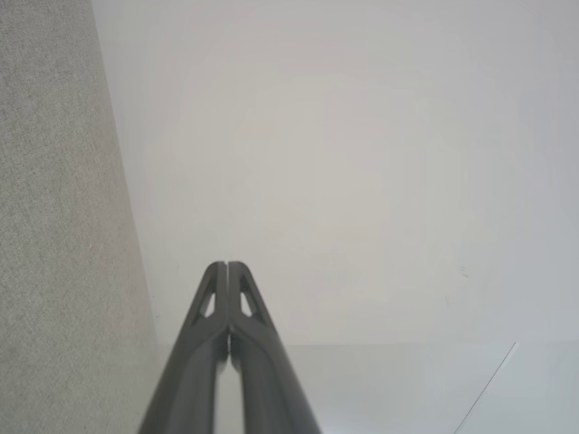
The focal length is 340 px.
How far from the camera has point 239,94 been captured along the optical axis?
1.666 feet

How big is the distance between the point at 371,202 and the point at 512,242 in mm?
246

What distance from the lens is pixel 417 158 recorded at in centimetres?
55.1

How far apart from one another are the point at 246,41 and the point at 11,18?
13.08 inches

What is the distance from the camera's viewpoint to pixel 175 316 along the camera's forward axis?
2.492ft

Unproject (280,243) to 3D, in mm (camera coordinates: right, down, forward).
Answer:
(-18, 50, 650)

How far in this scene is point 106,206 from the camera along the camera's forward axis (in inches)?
12.90

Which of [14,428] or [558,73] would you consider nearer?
[14,428]

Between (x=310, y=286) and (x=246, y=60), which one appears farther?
(x=310, y=286)

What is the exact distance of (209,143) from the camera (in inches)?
21.49

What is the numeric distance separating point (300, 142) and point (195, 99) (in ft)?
0.576

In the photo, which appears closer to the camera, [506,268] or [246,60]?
[246,60]

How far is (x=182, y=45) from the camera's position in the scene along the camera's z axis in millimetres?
471

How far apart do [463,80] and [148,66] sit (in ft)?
1.434

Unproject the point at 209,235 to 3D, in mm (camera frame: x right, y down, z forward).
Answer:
(-150, 35, 641)

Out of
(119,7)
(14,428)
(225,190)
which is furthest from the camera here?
(225,190)

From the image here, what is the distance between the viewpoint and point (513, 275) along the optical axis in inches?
26.60

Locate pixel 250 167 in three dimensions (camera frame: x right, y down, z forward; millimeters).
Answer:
(-63, -83, 569)

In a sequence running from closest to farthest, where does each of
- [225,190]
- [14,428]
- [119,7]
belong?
[14,428] < [119,7] < [225,190]

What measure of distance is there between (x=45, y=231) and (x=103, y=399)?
198 mm

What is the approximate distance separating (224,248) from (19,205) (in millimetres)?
476

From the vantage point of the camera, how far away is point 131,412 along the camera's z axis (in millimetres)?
403

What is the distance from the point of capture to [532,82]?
1.631 ft
